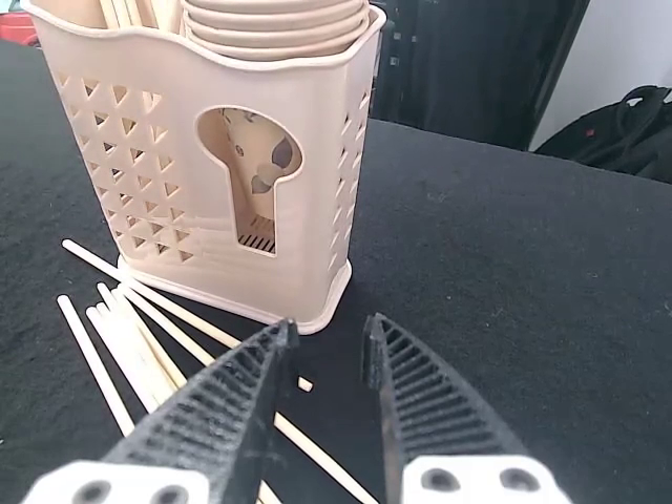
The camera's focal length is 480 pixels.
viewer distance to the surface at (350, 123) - 20.1 cm.
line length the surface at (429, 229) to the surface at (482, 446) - 27.5 cm.
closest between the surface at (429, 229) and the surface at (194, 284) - The surface at (194, 284).
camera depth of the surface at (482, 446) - 8.6 cm.
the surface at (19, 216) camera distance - 32.6 cm.
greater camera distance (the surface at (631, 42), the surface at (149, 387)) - The surface at (631, 42).
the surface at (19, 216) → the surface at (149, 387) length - 17.4 cm.
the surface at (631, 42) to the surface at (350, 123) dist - 125.1 cm.
